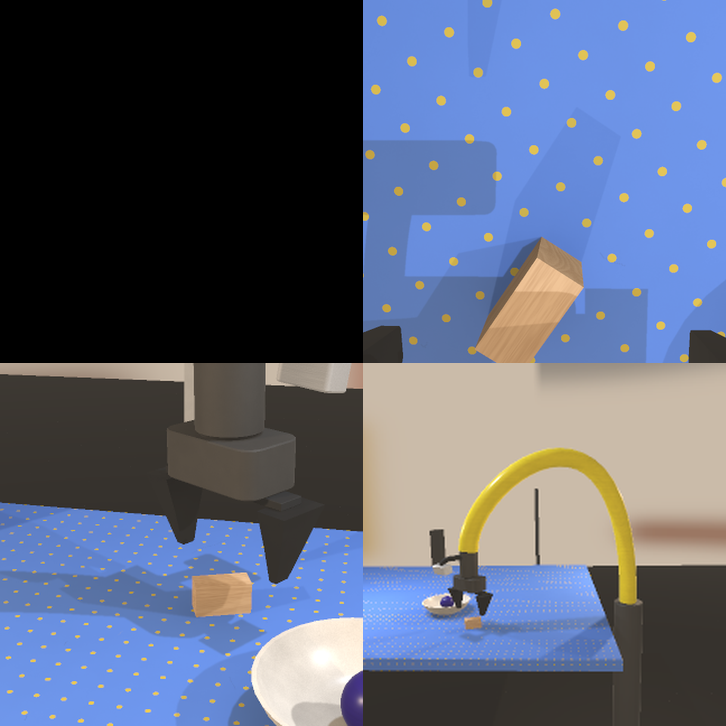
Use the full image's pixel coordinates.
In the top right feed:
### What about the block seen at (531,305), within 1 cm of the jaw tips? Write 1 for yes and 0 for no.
0

